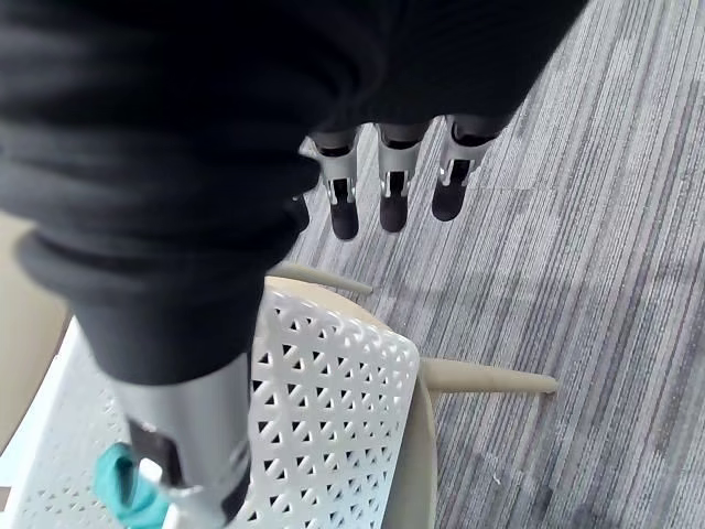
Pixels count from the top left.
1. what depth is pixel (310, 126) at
approx. 0.05 m
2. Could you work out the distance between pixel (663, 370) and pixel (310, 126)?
approx. 0.45 m
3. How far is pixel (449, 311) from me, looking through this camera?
approx. 0.51 m
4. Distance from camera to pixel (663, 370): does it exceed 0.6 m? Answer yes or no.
no
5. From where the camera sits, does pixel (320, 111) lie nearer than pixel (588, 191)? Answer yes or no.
yes
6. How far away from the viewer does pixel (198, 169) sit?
approx. 0.04 m
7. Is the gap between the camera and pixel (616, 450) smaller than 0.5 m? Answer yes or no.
yes
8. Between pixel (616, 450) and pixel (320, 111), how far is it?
approx. 0.46 m
